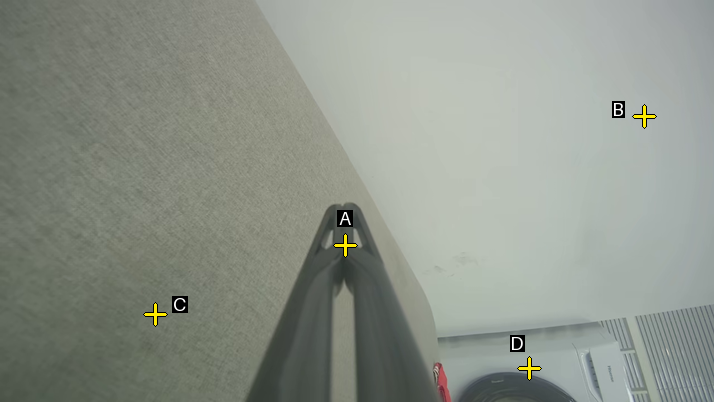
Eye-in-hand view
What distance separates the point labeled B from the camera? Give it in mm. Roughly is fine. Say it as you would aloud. Five hundred seventy millimetres.
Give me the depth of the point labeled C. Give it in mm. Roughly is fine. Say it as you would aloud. One hundred forty millimetres.
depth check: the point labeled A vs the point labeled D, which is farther The point labeled D.
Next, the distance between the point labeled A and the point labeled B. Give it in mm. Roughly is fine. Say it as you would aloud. Eight hundred twenty-four millimetres.
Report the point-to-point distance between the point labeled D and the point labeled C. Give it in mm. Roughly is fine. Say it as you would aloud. One thousand three hundred twenty-two millimetres.
